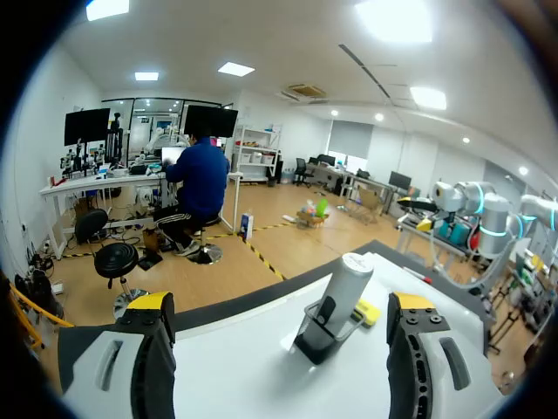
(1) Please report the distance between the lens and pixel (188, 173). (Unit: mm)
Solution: 1234 millimetres
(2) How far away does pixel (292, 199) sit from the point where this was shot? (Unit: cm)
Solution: 411 centimetres
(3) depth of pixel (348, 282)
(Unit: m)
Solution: 0.20 metres
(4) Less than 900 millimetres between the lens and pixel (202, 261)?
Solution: no
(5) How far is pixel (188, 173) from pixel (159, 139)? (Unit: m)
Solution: 1.61 metres
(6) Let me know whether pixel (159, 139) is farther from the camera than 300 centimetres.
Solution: no
